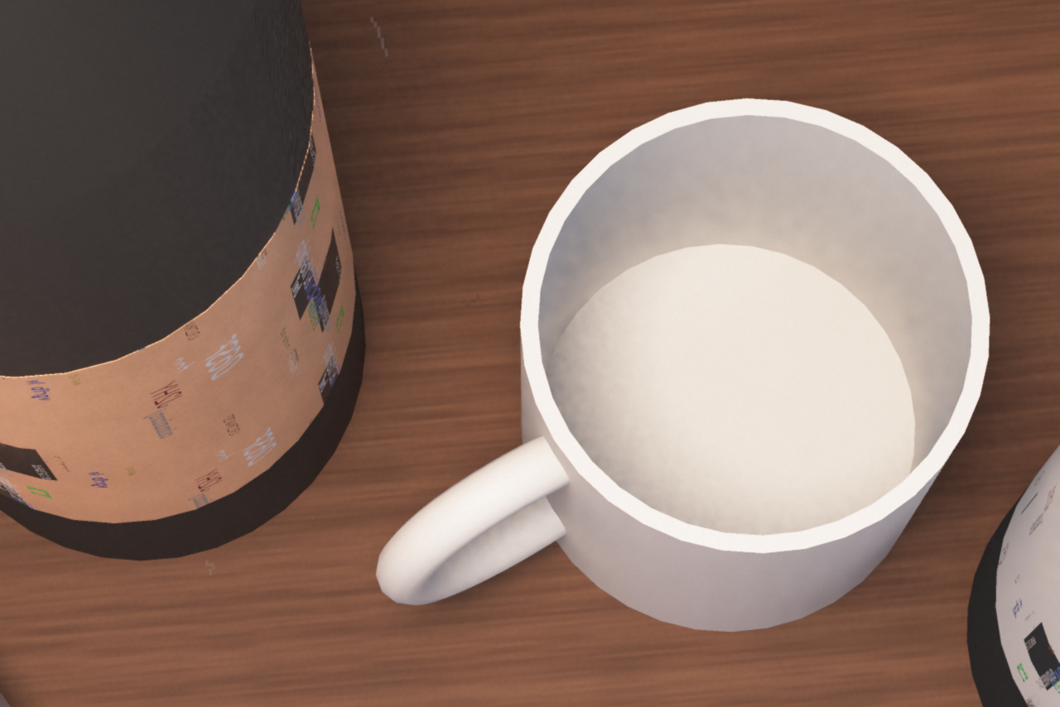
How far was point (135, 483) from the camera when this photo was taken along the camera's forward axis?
54.5cm

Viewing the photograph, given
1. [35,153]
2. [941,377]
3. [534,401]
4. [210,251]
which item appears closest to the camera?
[35,153]

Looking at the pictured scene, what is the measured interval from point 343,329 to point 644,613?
0.089 metres

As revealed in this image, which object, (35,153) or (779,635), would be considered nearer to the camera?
(35,153)

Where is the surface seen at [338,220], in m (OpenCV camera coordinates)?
(-0.033, -0.023, 0.536)

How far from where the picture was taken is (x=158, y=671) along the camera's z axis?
61.1 centimetres

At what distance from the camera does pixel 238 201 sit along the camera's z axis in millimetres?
441

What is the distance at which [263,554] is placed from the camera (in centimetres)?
61.6

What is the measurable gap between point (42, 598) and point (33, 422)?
125 millimetres

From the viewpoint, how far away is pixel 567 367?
621 mm

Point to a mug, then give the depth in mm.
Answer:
(724,373), 621 mm

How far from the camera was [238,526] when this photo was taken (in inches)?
23.89

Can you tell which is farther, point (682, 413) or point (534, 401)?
point (682, 413)

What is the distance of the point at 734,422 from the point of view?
61.9cm

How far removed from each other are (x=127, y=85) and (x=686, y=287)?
10.01 inches

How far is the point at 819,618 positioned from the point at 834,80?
0.367 ft

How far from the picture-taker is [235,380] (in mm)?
512

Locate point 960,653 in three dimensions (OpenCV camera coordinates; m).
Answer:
(0.085, 0.059, 0.611)
